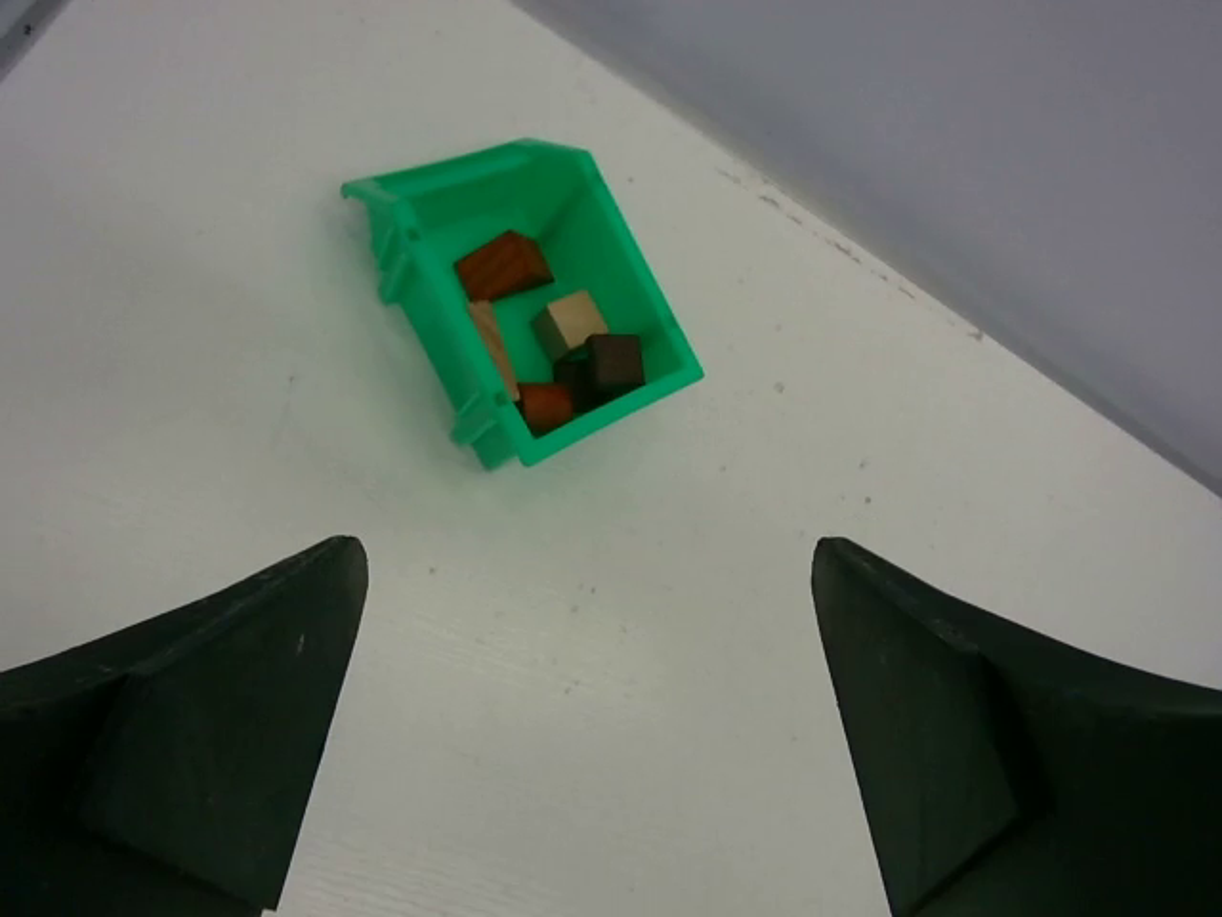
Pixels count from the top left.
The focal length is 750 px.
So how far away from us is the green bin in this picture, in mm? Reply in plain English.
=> About 415 millimeters.
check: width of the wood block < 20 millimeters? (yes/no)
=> no
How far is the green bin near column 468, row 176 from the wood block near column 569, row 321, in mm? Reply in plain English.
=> roughly 98 millimeters
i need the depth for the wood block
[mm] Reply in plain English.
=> 445 millimeters.
